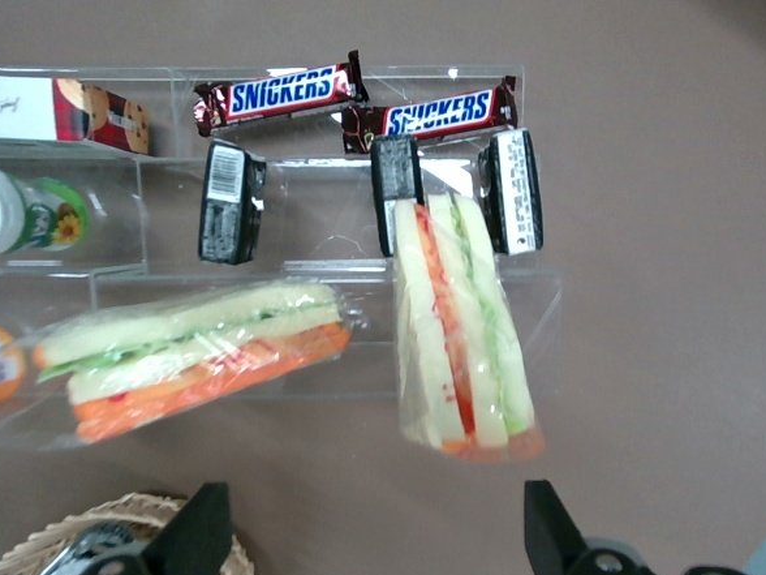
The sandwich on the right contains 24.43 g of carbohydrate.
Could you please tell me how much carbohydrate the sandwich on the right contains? It contains 24.43 g of carbohydrate.
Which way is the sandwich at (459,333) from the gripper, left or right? right
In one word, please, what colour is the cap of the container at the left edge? White
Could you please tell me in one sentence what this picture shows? Two wrapped sandwiches, two Snickers bars and several other packaged items sit on a clear plastic organizer, with part of a woven basket at the lower left.
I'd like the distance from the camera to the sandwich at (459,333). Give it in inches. 9.2 in
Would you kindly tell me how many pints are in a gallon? Eight pints.
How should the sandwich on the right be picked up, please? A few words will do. Gently, without squashing it.
